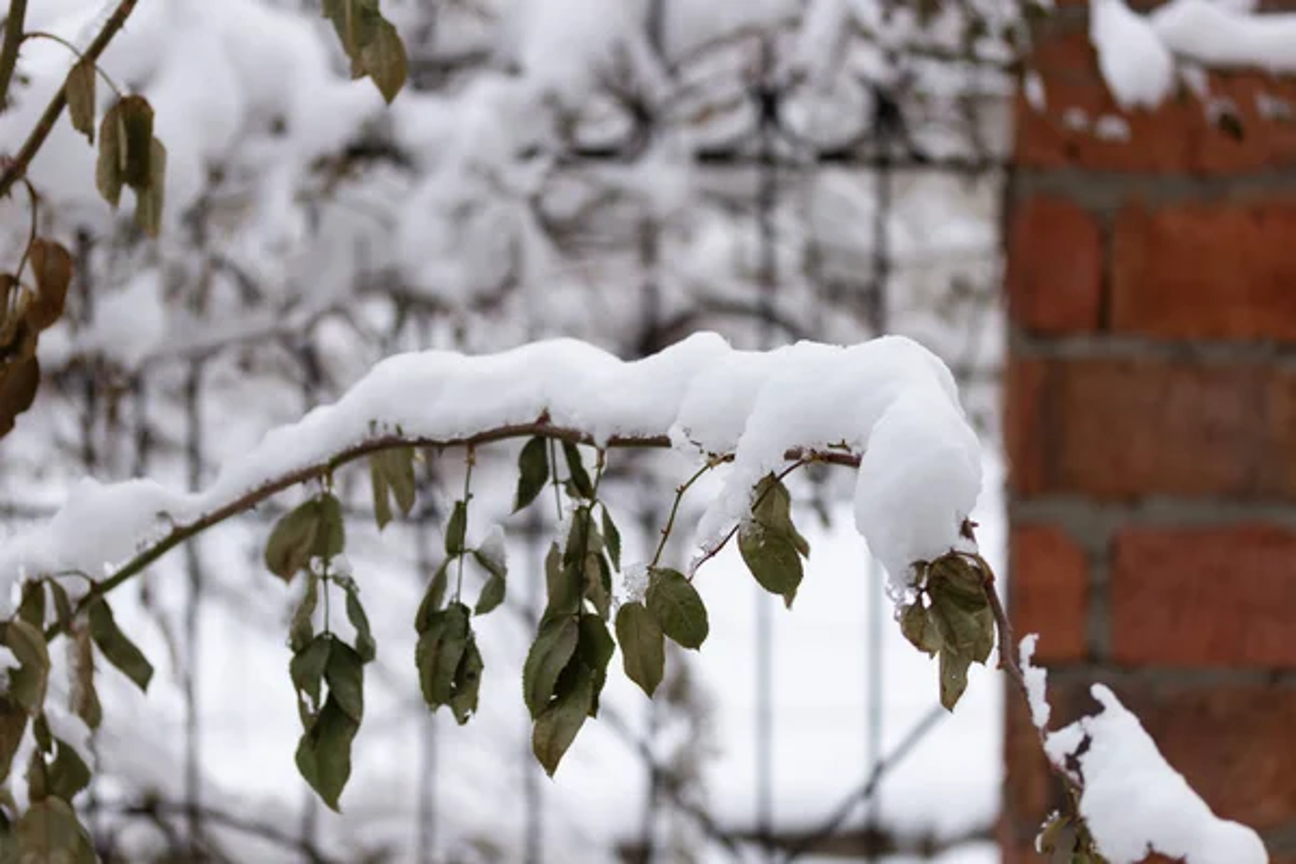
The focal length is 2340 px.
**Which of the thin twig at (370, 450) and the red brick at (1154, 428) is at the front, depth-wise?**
The thin twig.

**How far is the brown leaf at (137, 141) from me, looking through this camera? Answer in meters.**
0.93 m.

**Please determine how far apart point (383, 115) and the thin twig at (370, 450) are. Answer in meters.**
0.83 m.

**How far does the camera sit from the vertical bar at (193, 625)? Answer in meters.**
1.92 m.

